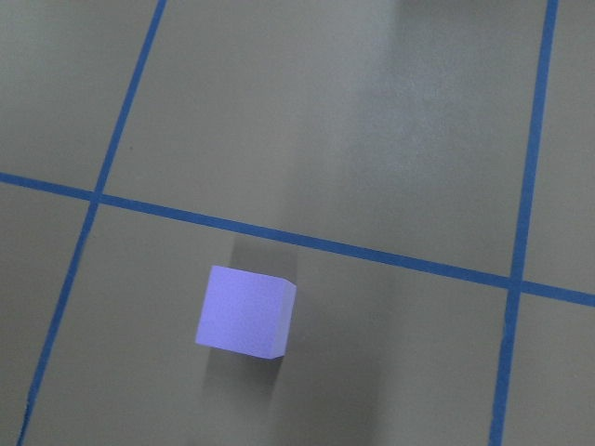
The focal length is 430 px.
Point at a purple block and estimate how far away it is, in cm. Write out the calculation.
Location: (248, 306)
Edges: (203, 304), (289, 321)
Size in pixels = √((289 − 203)² + (321 − 304)²) = 88 px
Actual size ≈ 7.3 cm
Distance from the camera = focal length × actual size ÷ size in pixels = 430 × 7.3 ÷ 88 = 35.7 cm
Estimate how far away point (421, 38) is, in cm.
42.8
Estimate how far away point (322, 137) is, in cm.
41.9
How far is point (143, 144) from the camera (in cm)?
44.4
